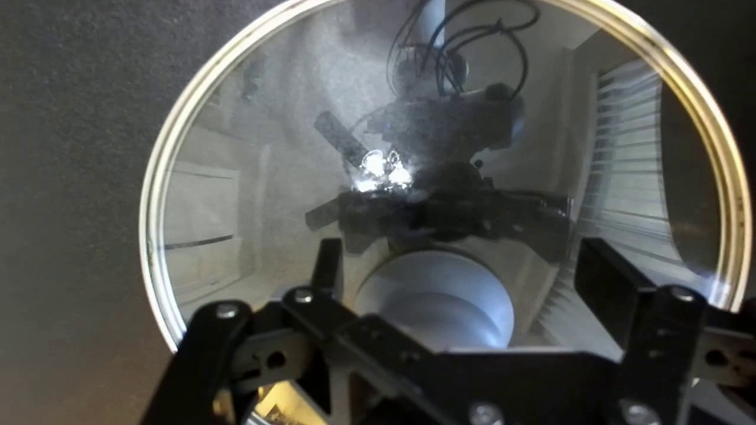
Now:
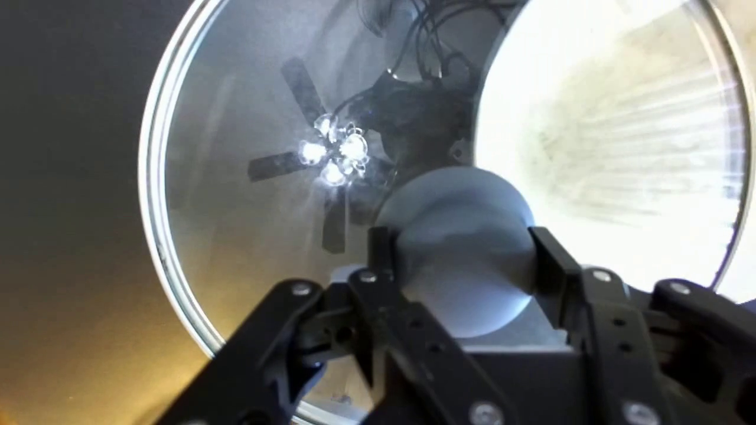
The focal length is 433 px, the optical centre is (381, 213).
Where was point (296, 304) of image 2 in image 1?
on the gripper
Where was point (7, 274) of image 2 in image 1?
out of view
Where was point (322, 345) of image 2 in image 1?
on the gripper
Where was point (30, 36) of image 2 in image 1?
[62, 258]
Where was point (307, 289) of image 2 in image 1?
on the gripper
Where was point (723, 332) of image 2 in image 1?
on the gripper
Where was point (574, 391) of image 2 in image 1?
on the gripper
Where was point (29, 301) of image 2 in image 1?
out of view
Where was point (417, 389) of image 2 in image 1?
on the gripper
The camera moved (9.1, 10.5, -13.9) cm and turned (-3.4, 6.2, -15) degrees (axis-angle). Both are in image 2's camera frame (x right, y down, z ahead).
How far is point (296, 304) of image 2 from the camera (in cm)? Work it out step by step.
In image 1: it moves with the camera, so can't triangulate
Depth: about 11.0 cm
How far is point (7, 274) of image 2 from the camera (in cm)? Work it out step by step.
In image 1: out of view, so can't triangulate
Depth: about 44.8 cm
